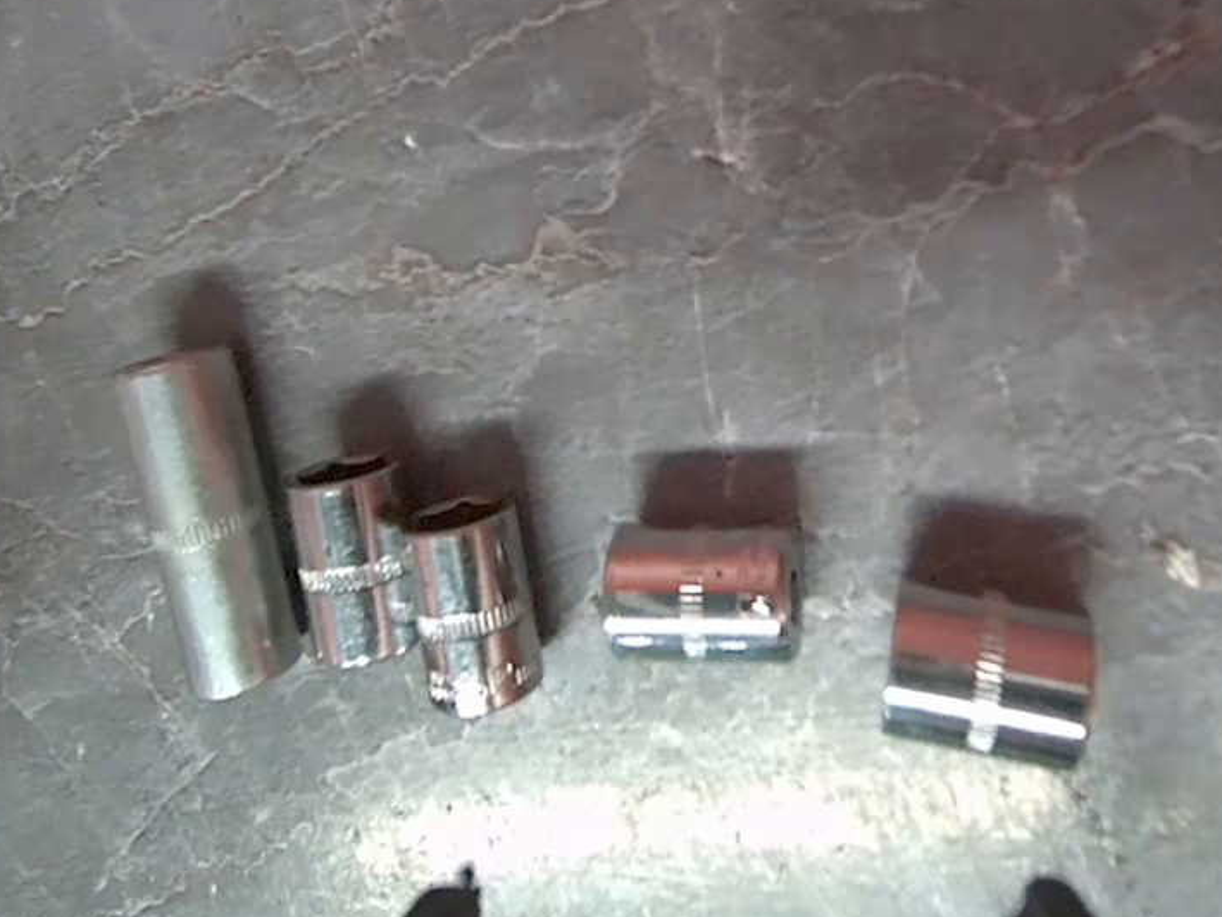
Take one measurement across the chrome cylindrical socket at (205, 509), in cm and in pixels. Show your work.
True size ≈ 4.8 cm
Endpoints: (168, 355), (250, 690)
Size in pixels = √((250 − 168)² + (690 − 355)²) = 345 px
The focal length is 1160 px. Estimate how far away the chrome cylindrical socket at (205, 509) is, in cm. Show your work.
Distance = focal length × true size / size in pixels = 1160 × 4.8 / 345 = 16.1 cm
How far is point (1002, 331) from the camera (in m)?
0.158
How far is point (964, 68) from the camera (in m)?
0.154
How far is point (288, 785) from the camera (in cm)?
19.2
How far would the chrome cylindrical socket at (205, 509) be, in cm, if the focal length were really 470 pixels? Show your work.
Distance = focal length × true size / size in pixels = 470 × 4.8 / 345 = 6.5 cm
